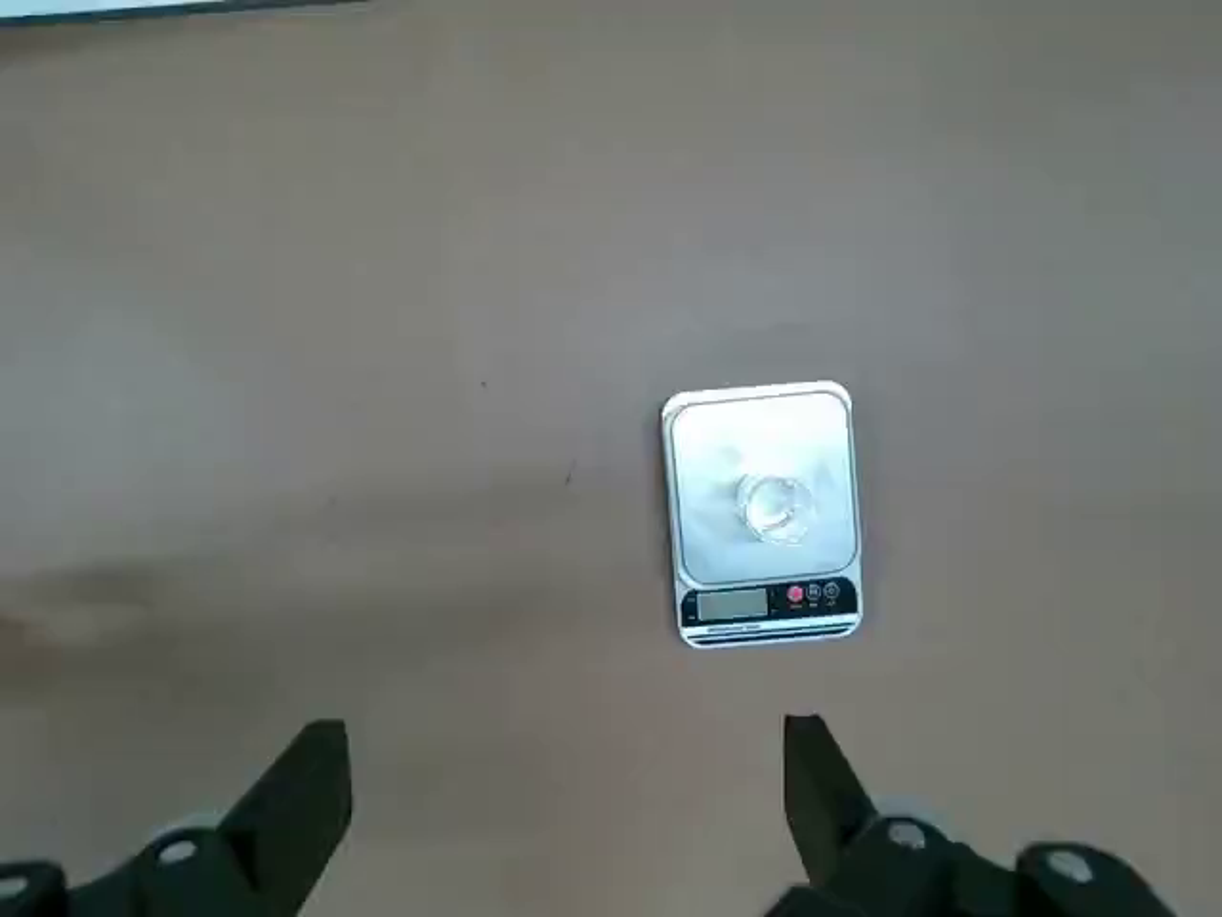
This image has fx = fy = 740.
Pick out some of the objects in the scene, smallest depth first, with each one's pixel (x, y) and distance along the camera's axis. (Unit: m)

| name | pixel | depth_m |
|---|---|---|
| silver digital scale | [762, 482] | 0.567 |
| clear glass cup | [774, 509] | 0.570 |

